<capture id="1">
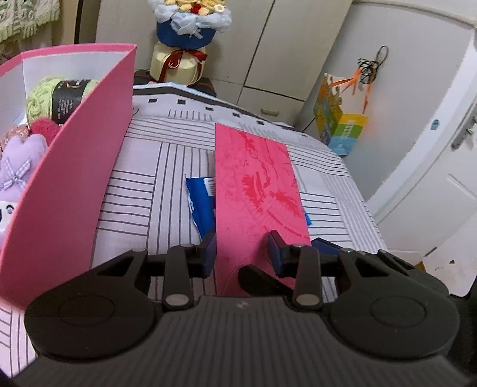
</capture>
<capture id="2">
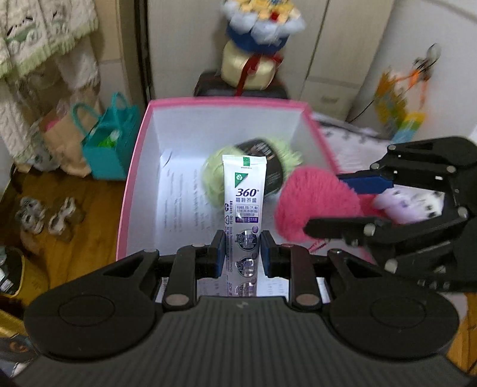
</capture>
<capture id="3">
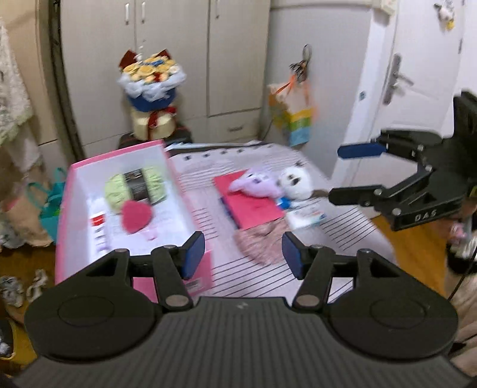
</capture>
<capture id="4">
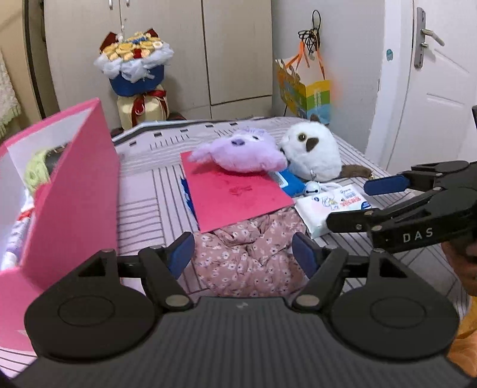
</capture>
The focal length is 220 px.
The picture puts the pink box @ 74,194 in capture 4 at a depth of 125mm.
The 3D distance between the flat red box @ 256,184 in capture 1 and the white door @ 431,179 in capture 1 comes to 745mm.
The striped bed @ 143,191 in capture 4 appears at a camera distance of 268mm.
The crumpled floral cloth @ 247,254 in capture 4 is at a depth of 167mm.
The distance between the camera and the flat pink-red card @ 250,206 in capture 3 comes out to 435mm.
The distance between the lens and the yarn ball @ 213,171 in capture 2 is 250mm.
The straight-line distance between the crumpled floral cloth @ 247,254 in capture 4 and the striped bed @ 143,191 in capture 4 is 171mm.
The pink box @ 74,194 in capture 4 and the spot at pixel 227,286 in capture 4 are 129mm apart.
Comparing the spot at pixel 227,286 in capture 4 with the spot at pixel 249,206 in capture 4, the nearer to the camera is the spot at pixel 227,286 in capture 4.
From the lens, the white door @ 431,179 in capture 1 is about 557mm away.
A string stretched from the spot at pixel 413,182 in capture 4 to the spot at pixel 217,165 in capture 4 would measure 227mm.
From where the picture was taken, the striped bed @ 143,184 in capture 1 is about 225mm away.
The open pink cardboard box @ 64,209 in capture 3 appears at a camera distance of 273mm.
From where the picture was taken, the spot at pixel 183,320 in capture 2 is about 50mm away.
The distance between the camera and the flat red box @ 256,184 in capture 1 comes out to 191mm.
